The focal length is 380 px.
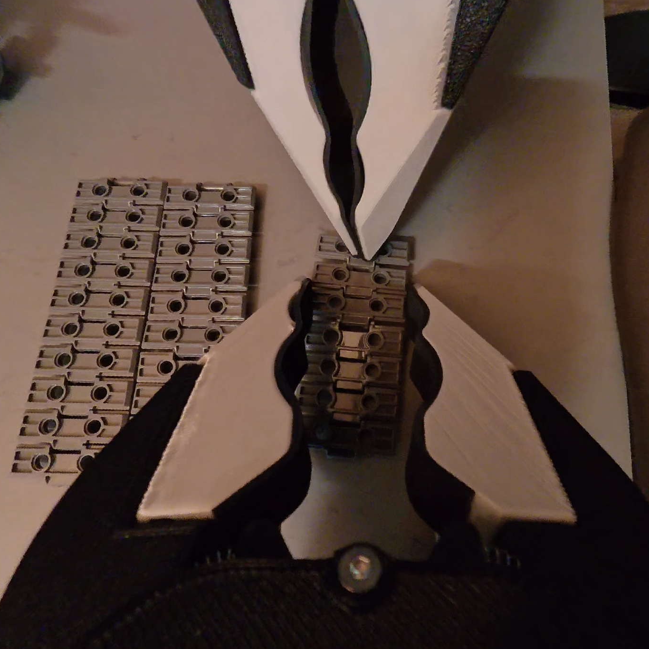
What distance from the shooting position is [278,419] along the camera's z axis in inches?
3.19

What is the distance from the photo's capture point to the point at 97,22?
0.210m

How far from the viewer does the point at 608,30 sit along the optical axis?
0.892 feet

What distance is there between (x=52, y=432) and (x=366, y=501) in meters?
0.116

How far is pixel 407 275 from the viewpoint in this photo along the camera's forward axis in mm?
157

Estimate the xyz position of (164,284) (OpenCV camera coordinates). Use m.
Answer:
(-0.062, -0.016, 0.160)

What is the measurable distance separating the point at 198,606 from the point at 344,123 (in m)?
0.123

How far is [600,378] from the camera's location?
0.452ft

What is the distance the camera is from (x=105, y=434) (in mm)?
148

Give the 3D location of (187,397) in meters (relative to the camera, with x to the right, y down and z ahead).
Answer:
(-0.029, 0.016, 0.088)

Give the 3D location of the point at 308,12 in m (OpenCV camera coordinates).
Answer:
(-0.003, -0.076, 0.095)

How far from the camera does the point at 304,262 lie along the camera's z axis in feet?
0.540

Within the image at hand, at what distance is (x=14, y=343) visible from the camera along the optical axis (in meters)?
0.169

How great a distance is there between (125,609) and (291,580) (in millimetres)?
22

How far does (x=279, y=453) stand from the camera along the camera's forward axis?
7.3 cm
